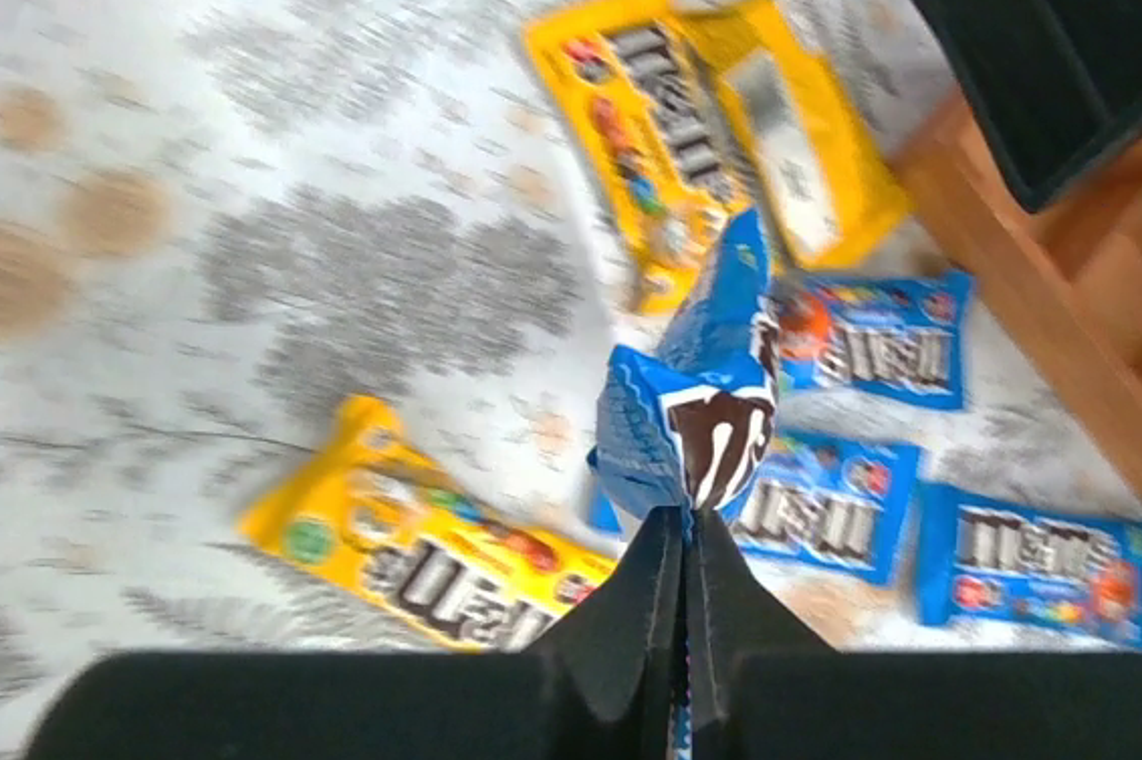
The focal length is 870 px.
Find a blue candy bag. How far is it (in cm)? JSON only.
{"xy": [1034, 567], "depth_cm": 39.6}
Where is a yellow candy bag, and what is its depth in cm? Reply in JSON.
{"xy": [612, 55], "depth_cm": 33.0}
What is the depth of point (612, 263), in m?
0.350
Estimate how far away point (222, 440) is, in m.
0.302
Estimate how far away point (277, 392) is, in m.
0.308
